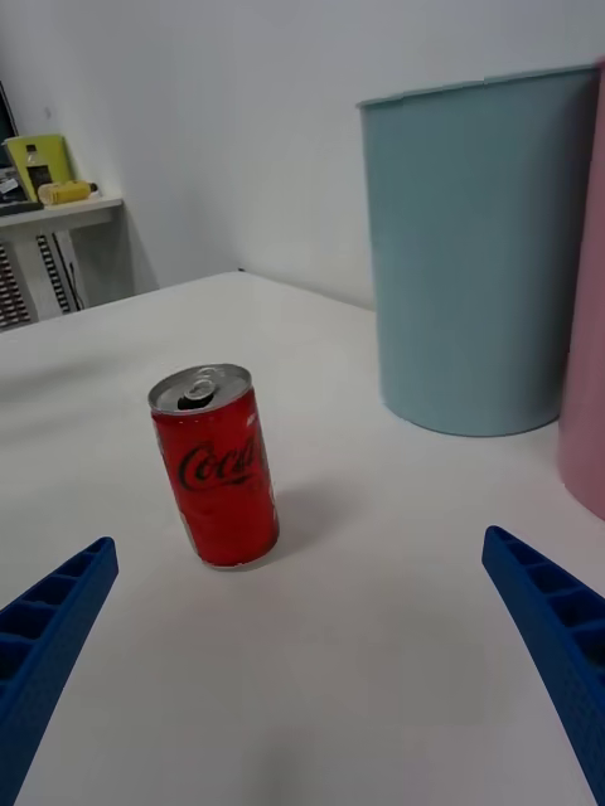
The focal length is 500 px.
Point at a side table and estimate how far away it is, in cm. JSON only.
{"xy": [57, 215], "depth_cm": 141.0}
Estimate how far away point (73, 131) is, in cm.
168.0
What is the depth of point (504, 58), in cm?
38.9
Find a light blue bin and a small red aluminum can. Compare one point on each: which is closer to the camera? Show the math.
Light blue bin: at (480, 252), depth ≈ 29.5 cm
Small red aluminum can: at (214, 467), depth ≈ 23.9 cm
Comparison: 23.9 < 29.5
Answer: small red aluminum can
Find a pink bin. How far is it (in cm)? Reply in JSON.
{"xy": [587, 392], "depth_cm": 26.5}
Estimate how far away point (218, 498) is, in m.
0.247
